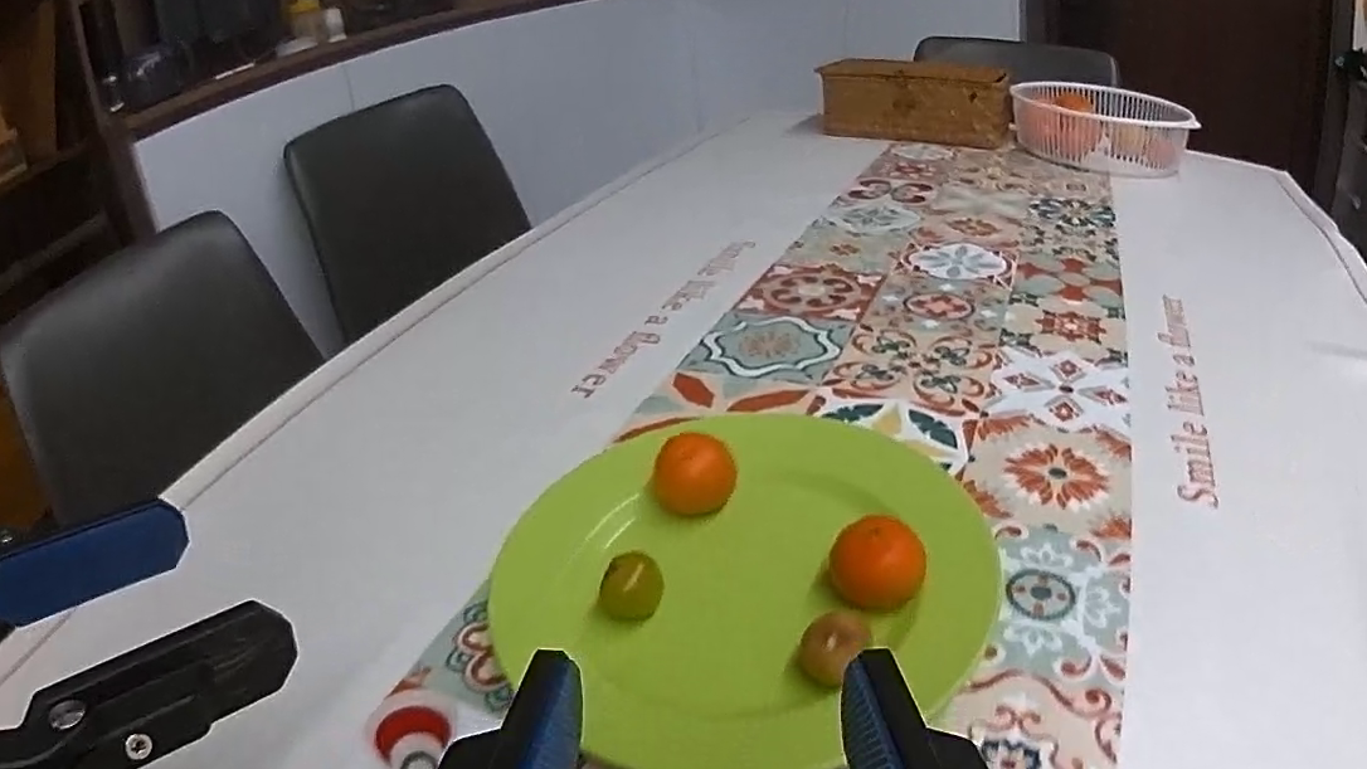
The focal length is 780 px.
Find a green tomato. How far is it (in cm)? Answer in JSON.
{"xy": [633, 584], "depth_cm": 31.5}
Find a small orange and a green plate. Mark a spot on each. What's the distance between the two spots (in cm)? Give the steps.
Small orange: at (877, 556), depth ~ 30.4 cm
Green plate: at (696, 692), depth ~ 29.2 cm
Difference in the image plane ~ 8.9 cm
Depth difference = 30.4 - 29.2 = 1.2 cm
Total distance = sqrt(difference in the image plane**2 + depth difference**2) = sqrt(8.9**2 + 1.2**2) = 9.0 cm
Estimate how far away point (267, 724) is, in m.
0.294
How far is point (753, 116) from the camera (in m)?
1.165
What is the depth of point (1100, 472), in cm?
37.9
